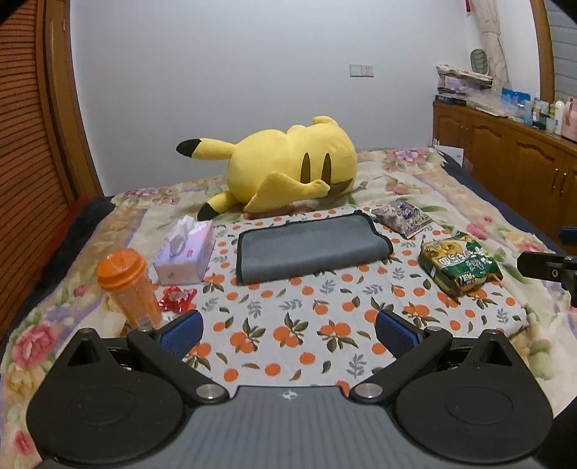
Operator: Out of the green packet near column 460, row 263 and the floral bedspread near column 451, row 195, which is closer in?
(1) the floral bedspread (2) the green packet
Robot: 2
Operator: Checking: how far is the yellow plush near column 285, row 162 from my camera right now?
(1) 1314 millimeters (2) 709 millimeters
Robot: 2
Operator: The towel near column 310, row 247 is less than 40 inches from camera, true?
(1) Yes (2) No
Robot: 1
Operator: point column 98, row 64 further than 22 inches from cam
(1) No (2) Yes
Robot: 2
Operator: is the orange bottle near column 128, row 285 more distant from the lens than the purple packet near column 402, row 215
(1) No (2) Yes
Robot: 1
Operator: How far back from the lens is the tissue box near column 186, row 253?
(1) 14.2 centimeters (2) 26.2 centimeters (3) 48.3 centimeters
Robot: 3
